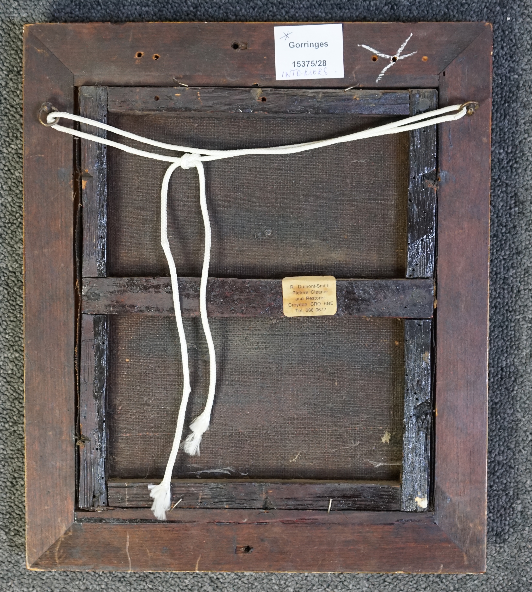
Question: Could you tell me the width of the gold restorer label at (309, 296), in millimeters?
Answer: 41 mm

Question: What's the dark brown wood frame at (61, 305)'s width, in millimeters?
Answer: 354 mm

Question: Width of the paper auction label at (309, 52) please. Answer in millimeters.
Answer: 52 mm

